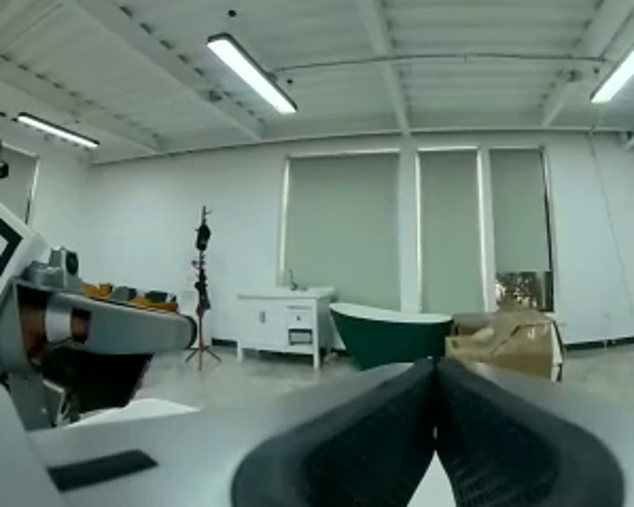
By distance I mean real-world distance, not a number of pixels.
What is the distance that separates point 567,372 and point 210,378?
11.440 feet

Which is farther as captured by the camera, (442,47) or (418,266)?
(418,266)

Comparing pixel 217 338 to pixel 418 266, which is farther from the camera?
pixel 217 338

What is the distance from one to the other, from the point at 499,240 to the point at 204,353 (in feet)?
13.021

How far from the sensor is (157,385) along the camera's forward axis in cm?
301.8

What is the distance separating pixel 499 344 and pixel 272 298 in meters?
2.497

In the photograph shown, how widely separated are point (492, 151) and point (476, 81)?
1209mm

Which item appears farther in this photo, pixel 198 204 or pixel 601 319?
pixel 198 204

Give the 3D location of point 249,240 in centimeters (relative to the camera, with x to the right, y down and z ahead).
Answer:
(-91.8, -16.2, 453.7)

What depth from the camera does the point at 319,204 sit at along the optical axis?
425.4 centimetres

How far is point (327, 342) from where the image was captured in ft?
12.958

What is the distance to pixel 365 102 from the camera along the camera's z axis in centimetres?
334.5

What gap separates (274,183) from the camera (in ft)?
14.486

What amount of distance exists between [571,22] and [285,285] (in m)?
4.234

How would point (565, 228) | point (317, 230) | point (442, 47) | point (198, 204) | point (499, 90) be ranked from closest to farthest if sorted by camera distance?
point (442, 47)
point (499, 90)
point (565, 228)
point (317, 230)
point (198, 204)

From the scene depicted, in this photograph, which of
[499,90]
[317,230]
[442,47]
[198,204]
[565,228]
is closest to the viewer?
[442,47]

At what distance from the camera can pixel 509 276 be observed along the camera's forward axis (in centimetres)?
347.5

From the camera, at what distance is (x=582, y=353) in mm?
2824

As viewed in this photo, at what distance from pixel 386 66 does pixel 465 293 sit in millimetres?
2818

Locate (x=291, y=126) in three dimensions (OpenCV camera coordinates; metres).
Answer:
(-0.389, -1.618, 4.059)

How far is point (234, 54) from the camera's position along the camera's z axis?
2.162 m

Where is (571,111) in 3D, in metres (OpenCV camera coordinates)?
(2.922, -1.662, 2.691)

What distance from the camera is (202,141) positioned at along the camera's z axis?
4.657 m
